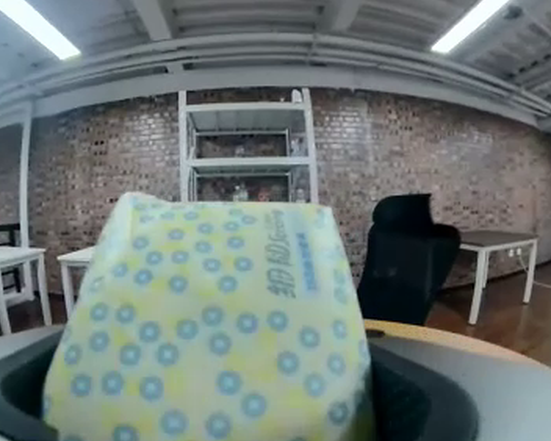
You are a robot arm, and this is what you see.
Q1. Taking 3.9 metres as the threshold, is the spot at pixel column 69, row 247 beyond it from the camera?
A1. No.

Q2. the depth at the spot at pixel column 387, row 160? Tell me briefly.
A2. 2.54 metres, roughly.

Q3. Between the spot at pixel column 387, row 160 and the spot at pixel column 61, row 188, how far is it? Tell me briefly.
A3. I get 3.63 metres.

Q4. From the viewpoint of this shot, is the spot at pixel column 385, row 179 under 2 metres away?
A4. No.

